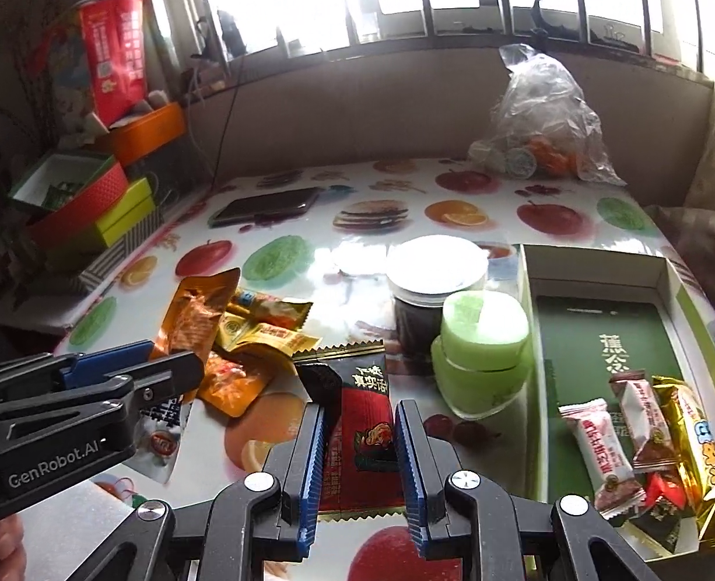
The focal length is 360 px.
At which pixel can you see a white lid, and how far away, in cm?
(434, 296), 21.5 cm

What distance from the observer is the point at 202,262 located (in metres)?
0.44

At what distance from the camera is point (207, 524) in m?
0.06

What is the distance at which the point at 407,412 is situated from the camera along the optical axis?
10.7 centimetres

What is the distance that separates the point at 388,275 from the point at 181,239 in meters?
0.42

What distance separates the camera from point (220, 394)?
9.70 inches

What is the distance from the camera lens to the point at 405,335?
26.3 cm

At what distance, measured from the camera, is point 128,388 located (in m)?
0.11

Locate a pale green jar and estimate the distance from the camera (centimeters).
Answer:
[481,354], 17.2 centimeters

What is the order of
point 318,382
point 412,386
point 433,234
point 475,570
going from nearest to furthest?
point 475,570 → point 318,382 → point 412,386 → point 433,234

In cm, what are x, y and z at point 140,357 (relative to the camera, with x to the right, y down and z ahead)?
(-11.9, 3.5, 16.8)

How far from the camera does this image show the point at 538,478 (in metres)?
0.13

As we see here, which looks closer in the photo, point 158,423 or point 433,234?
point 158,423

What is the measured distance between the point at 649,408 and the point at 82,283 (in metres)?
0.69

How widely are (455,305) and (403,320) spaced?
0.06 m

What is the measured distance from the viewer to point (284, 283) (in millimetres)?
358

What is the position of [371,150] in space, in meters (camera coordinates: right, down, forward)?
(0.026, -0.266, 0.646)

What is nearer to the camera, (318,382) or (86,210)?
(318,382)

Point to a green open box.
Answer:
[668,296]

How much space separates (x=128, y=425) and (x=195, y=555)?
5.3 cm
